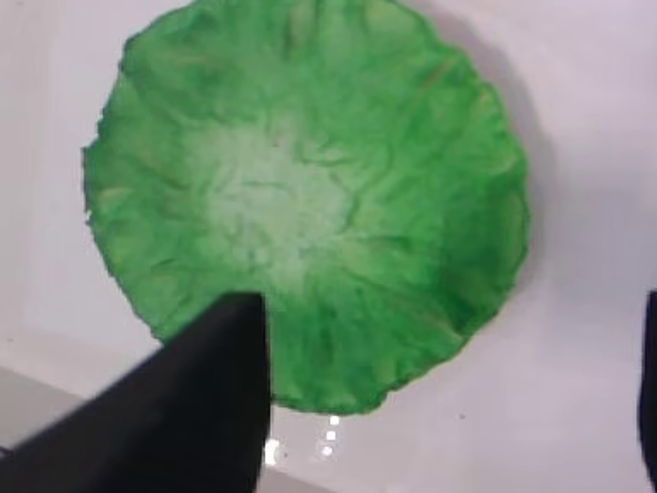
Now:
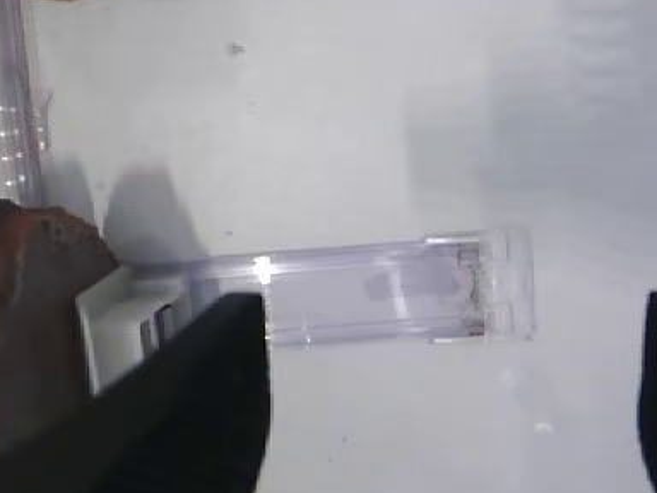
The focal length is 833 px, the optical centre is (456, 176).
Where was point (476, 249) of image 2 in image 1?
out of view
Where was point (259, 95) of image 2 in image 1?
out of view
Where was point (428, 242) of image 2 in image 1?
out of view
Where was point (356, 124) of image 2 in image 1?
out of view
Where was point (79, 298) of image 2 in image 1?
out of view
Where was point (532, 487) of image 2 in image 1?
out of view
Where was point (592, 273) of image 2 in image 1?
out of view
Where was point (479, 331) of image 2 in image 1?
out of view
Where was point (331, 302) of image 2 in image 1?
out of view
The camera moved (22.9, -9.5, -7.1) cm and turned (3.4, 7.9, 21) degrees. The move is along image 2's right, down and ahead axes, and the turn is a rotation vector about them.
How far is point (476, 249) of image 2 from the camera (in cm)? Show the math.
Same point in image 1: out of view, so can't triangulate
Estimated depth: about 29.4 cm
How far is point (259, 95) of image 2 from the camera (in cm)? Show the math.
Same point in image 1: out of view, so can't triangulate
Estimated depth: about 28.7 cm
